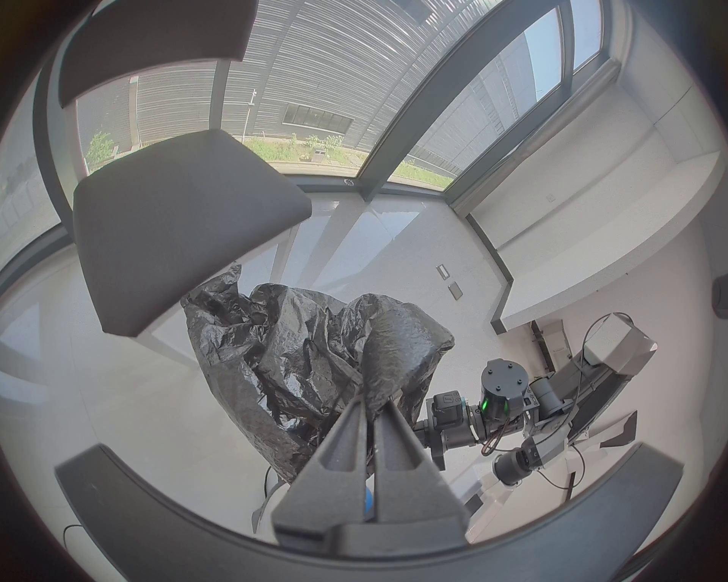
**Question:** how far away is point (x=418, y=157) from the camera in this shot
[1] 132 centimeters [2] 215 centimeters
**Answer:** [1] 132 centimeters

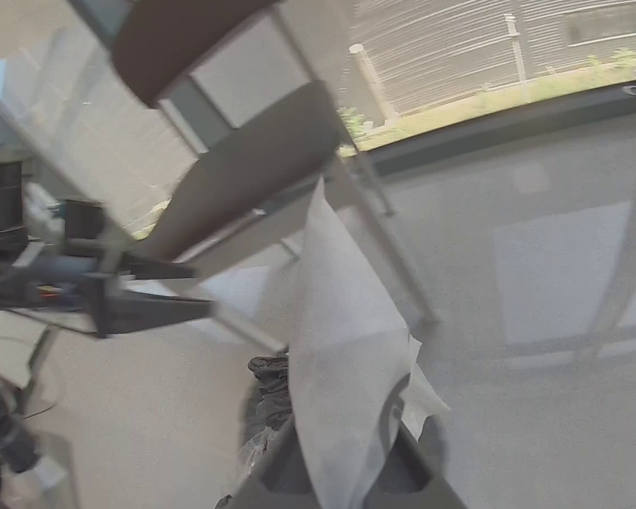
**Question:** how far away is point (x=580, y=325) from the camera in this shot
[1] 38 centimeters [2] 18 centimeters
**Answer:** [1] 38 centimeters

